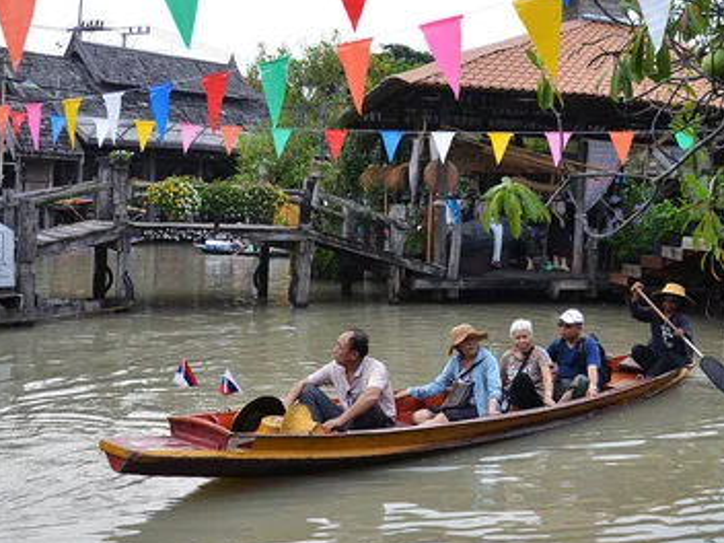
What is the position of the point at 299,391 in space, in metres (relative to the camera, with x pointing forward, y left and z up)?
(7.81, 0.45, -0.88)

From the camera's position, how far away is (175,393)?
11019 mm

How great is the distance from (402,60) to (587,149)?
12.7 metres

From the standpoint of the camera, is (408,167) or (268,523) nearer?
(268,523)

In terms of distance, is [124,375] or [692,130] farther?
[124,375]

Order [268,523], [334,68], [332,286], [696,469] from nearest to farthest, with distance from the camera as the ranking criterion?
[268,523]
[696,469]
[332,286]
[334,68]

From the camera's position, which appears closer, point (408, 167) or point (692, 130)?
point (692, 130)

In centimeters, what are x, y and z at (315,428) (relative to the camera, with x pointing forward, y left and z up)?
(761, 32, -113)

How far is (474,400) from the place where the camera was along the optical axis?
28.0 ft

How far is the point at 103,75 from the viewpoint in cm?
3566

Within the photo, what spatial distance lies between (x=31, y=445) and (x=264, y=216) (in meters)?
10.0

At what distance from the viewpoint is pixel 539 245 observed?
67.0 ft

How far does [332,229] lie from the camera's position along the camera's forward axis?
63.8ft

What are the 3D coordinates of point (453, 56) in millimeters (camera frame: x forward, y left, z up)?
(7556, -669, 1577)

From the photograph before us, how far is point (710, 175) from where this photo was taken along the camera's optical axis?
18.1 ft

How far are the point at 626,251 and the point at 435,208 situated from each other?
3.52 meters

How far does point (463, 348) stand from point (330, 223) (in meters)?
11.1

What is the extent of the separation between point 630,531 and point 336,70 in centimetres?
2189

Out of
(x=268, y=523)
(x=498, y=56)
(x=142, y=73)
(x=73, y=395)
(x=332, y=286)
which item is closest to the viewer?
(x=268, y=523)

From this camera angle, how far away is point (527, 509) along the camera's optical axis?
6987 mm

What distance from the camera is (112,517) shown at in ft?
22.3

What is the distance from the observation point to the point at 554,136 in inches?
532

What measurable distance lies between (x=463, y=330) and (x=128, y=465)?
2872 mm
